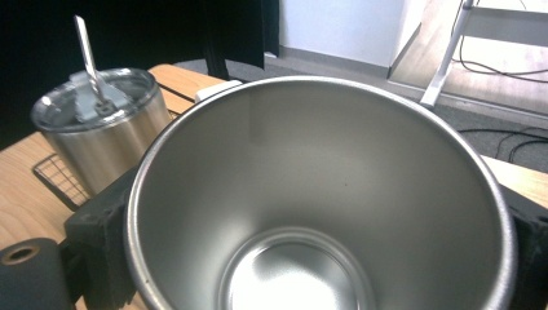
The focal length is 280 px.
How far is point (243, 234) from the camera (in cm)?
10.8
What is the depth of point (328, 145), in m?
0.10
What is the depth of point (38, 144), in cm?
44.5
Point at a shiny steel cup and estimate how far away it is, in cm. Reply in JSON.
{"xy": [101, 144], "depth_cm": 19.3}
